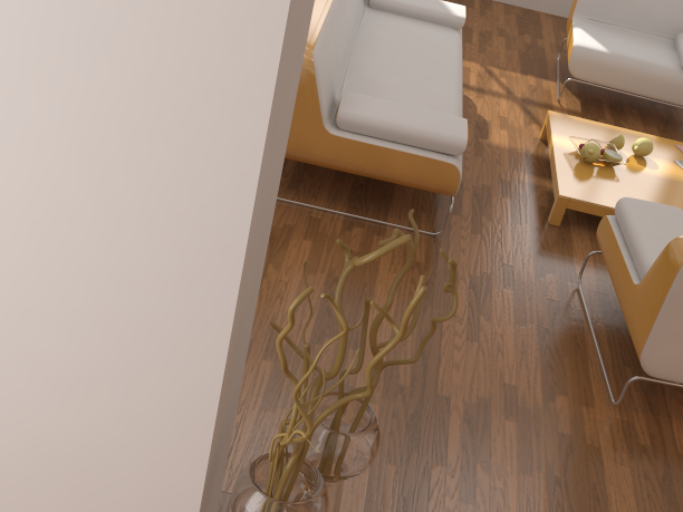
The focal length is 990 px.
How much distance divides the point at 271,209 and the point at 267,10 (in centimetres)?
57

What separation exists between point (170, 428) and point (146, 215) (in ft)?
1.53

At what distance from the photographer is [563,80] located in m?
6.10

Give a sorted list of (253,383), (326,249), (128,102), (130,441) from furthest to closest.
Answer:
(326,249) → (253,383) → (130,441) → (128,102)

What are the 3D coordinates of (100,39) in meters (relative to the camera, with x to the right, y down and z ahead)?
(-0.37, -0.34, 1.53)

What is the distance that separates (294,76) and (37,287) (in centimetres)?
60

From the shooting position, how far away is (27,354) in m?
1.86

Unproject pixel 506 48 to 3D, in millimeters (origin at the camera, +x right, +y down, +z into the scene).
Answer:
(1064, -1343, 6423)

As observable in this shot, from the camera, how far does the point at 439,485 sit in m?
2.85

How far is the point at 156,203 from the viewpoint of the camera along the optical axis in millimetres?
1662

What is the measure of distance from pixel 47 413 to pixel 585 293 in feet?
8.35

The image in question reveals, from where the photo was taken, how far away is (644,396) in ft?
11.3

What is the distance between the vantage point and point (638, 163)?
4.81 metres

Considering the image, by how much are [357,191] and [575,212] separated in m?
1.04

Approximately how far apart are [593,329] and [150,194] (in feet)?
8.00

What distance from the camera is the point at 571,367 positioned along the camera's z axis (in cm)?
349

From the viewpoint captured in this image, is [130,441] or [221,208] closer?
[221,208]

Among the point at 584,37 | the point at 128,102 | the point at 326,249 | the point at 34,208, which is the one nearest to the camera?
the point at 128,102

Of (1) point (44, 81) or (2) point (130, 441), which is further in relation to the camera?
(2) point (130, 441)

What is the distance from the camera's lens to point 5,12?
153 centimetres

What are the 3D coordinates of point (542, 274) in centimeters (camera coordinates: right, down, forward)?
(81, 8, 401)

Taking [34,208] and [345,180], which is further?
[345,180]

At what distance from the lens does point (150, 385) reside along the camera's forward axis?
6.11 feet
